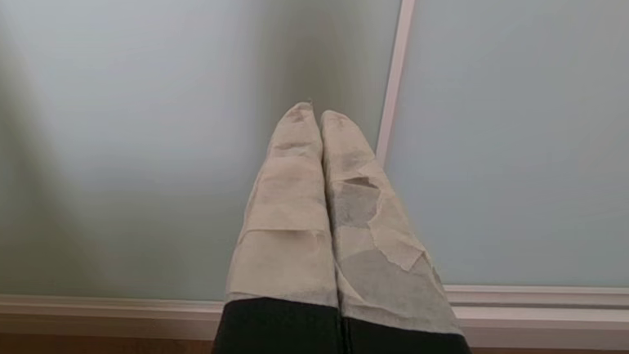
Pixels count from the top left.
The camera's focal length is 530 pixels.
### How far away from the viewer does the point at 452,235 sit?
724 mm.

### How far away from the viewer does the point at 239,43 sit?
501 mm.

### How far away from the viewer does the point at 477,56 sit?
531 mm.

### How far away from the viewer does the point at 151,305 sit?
792 mm.

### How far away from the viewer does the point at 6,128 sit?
560 mm.

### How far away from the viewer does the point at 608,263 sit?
787 mm.

